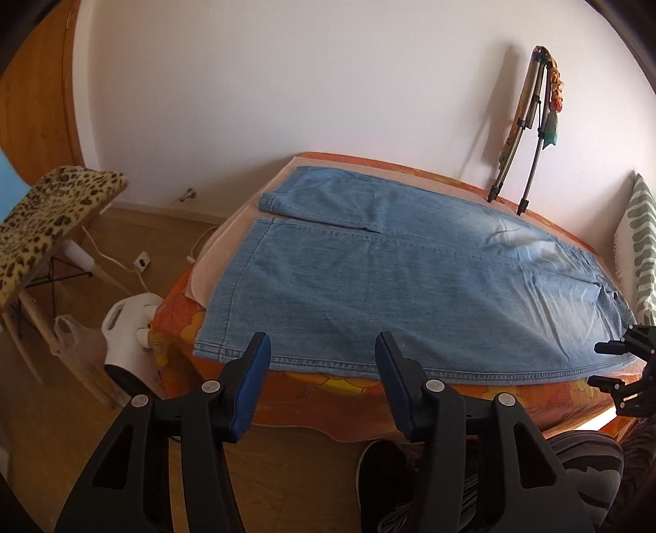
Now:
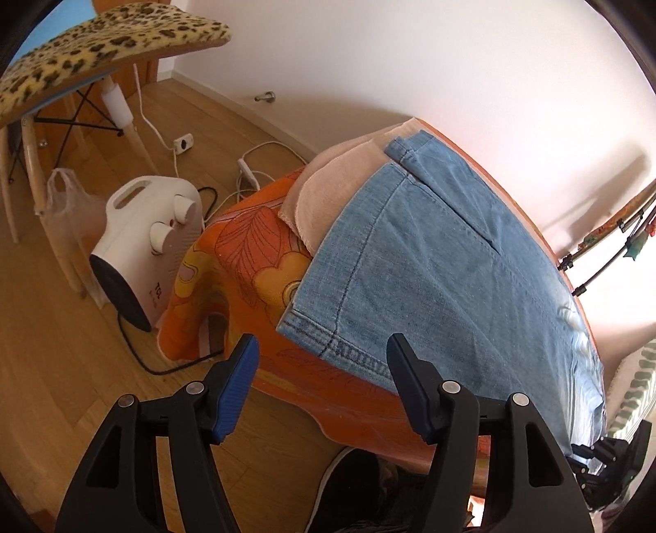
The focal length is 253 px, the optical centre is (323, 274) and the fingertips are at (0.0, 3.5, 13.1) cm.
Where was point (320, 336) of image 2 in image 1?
[213, 349]
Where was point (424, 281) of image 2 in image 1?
[275, 293]
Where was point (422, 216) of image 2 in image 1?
[286, 245]
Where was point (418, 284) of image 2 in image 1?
[274, 296]
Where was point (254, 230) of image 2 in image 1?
[175, 308]
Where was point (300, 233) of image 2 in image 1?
[197, 300]
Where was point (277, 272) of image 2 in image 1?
[191, 326]
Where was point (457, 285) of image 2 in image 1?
[321, 281]
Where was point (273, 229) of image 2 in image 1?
[184, 303]
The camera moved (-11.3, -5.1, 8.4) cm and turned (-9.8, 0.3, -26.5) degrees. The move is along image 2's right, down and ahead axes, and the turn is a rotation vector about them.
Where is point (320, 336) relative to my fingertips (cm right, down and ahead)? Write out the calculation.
Same point in image 1: (213, 349)
Lens distortion: too large to triangulate
Depth ≈ 13.3 cm
Right of the camera = (x - centre x) · depth / focal length = (320 - 323) · 13.3 / 253 = -0.2 cm
Down from the camera = (y - centre y) · depth / focal length = (336 - 274) · 13.3 / 253 = 3.3 cm
Offset = (right, down, depth) - fingertips = (-0.2, 3.3, 13.3) - (0.0, 3.5, 13.1) = (-0.2, -0.2, 0.2) cm
Would the fingertips close on that exact spot? yes
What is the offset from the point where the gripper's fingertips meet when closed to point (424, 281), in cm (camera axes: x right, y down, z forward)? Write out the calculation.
Same point in image 1: (275, 293)
Lens distortion: small
Corrected for the turn = (275, 293) rotated by (9.8, -0.3, 26.5) degrees = (280, 227)
Shift in x = 280 - 424 = -144 px
Pixels from centre = 280 - 323 = -43 px
Depth = (focal length · move right - pixels from centre · move ahead) / shift = (253 · (-11.3) - (-43) · 8.4) / (-144) = (-2858.9 - (-361.2)) / (-144) = -2497.7 / (-144) = 17.3 cm
Right of the camera ≈ 7.3 cm
Down from the camera ≈ 0.5 cm
Offset = (right, down, depth) - fingertips = (7.3, 0.5, 17.3) - (0.0, 3.5, 13.1) = (7.3, -3.0, 4.2) cm
Would the fingertips close on that exact spot? no
